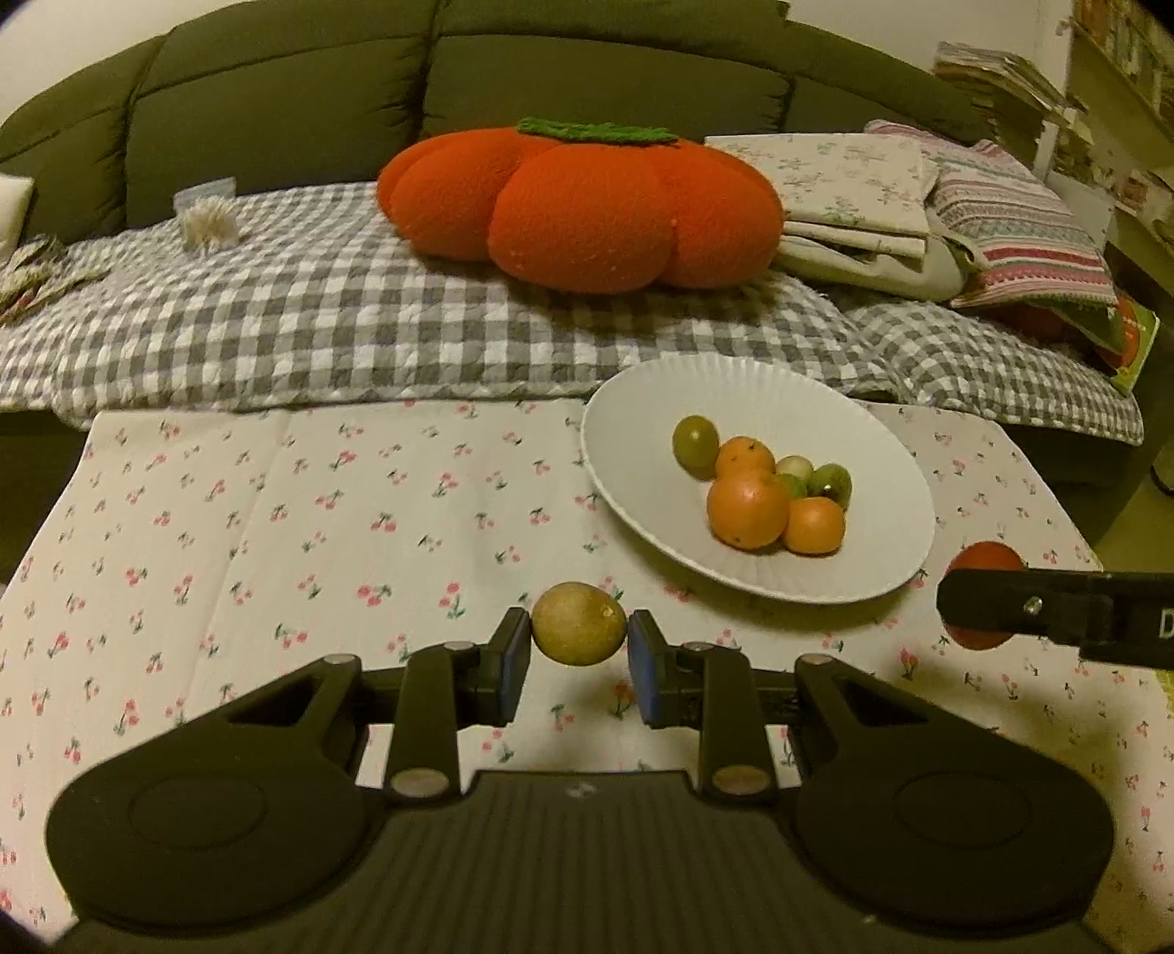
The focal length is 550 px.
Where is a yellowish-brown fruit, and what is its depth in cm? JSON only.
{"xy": [578, 623], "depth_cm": 14.8}
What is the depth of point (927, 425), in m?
0.387
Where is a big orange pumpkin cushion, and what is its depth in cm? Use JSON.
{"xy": [581, 202], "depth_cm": 32.7}
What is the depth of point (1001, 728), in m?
0.207
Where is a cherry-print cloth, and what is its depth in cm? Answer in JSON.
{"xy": [293, 529], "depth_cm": 27.5}
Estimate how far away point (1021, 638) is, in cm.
25.1
